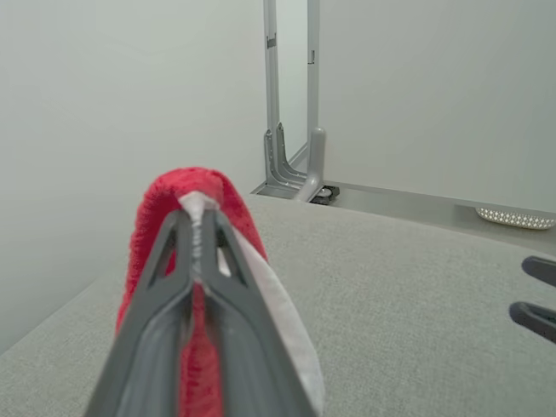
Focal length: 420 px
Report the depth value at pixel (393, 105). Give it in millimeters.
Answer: 942 mm.
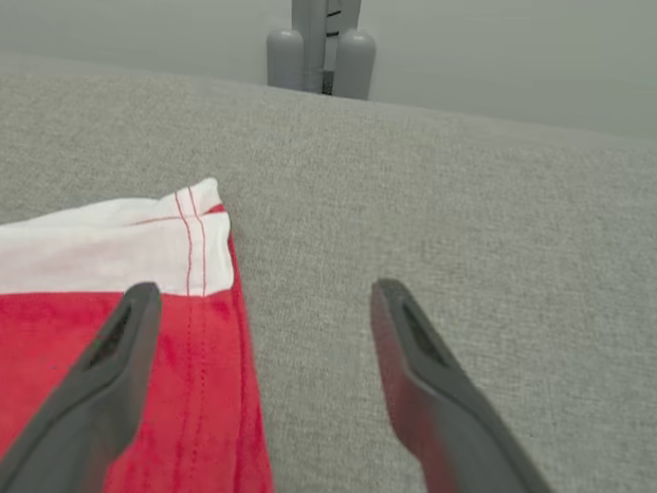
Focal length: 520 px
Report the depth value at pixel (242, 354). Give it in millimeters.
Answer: 175 mm.
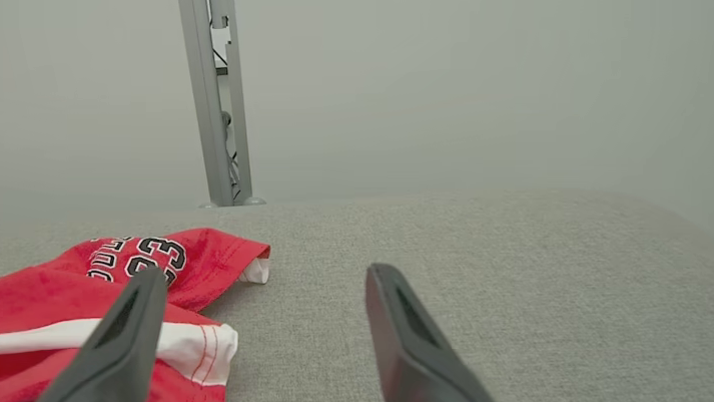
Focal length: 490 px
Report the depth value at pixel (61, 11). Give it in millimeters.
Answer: 576 mm.
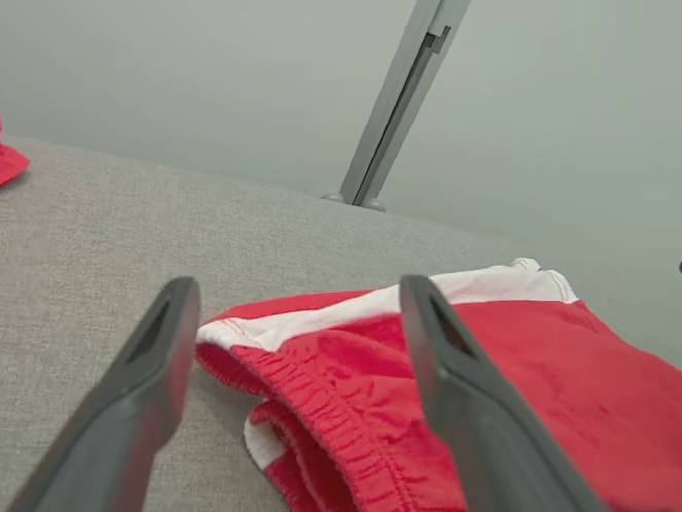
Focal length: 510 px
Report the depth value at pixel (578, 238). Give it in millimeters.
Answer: 909 mm.
